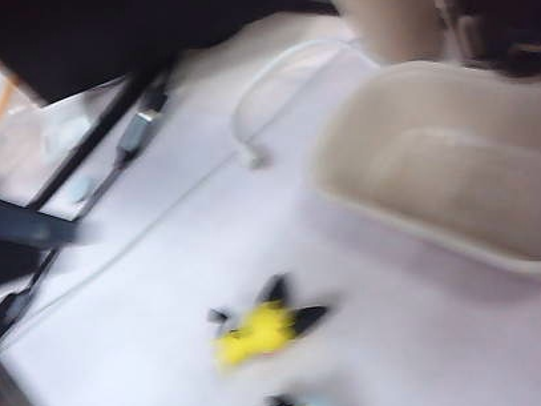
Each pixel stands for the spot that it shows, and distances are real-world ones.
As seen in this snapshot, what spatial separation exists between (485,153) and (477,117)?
23 millimetres

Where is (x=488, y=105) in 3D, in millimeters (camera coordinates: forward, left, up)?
(378, -129, 58)

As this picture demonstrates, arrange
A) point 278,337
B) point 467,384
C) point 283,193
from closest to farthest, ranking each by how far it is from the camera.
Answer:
point 467,384
point 278,337
point 283,193

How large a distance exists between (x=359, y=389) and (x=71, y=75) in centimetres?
43.1

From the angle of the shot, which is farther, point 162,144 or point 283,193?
point 162,144

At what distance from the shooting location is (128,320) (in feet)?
1.514

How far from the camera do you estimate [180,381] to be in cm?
40.4

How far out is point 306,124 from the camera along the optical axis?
49.6 cm

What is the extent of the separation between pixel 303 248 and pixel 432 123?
12.0 cm

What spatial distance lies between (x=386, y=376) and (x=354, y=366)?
0.020 meters

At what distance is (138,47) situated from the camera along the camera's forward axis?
0.574m

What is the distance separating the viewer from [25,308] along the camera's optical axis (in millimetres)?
528

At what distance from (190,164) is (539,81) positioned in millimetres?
290

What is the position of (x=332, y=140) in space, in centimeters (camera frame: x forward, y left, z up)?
(41.2, -4.1, 4.2)

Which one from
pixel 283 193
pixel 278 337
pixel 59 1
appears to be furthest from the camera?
pixel 59 1

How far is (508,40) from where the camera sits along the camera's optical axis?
1.135ft

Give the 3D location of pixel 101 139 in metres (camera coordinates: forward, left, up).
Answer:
(0.630, 0.178, 0.068)

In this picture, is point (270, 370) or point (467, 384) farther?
point (270, 370)

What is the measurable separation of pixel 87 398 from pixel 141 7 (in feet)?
1.096

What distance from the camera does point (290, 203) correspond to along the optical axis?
45.4 cm

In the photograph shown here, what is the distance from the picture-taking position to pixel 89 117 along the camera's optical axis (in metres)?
0.657

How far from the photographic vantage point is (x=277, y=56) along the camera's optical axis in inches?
22.36

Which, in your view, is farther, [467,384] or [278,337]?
[278,337]
